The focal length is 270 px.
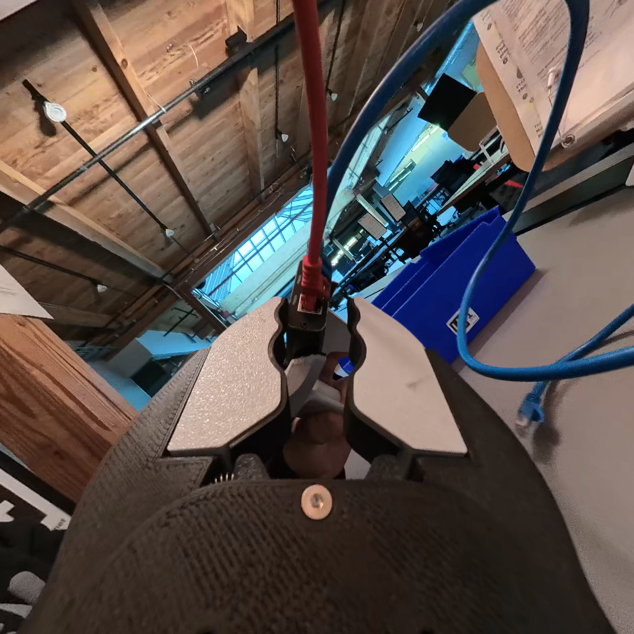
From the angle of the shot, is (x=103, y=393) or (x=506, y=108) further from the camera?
(x=103, y=393)

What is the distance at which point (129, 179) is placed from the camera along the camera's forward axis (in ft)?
10.317

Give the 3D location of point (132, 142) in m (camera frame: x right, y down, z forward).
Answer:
(-1.963, -1.850, 2.826)

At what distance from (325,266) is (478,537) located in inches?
5.30

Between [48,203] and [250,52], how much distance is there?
234.4 centimetres

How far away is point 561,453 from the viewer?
0.570ft

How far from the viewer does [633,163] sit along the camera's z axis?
1.266 feet

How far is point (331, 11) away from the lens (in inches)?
123.00

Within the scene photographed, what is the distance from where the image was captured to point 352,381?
8.0 centimetres

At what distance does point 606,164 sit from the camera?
452 mm

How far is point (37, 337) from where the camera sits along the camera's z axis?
738 millimetres

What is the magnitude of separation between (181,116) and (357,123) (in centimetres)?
398.6

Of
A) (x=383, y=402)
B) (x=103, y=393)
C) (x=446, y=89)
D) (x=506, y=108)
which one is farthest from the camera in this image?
(x=446, y=89)

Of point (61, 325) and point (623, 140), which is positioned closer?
point (623, 140)

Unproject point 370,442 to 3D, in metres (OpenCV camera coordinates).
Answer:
(0.014, 0.033, 0.070)

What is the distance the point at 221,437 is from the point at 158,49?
141.37 inches

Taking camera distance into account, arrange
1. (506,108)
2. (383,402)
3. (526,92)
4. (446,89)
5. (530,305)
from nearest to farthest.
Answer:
1. (383,402)
2. (530,305)
3. (526,92)
4. (506,108)
5. (446,89)

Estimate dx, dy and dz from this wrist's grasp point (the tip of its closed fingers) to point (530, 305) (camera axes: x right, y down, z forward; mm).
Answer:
(255, -6, 173)

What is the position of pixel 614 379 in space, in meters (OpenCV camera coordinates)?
(0.205, 0.043, 0.183)

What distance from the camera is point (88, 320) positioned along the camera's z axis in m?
4.162

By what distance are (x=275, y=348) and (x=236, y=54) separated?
3.495 m

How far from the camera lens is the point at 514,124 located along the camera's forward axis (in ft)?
1.260

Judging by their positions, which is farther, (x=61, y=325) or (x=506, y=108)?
(x=61, y=325)

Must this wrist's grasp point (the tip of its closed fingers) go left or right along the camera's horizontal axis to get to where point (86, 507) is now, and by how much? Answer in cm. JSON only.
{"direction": "left", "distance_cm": 4.6}

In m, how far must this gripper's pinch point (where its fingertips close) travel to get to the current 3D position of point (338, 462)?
0.161

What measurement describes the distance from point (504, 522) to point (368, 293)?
1.404m

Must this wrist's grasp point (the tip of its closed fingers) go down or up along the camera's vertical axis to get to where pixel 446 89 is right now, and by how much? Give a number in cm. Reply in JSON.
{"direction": "up", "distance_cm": 132.1}
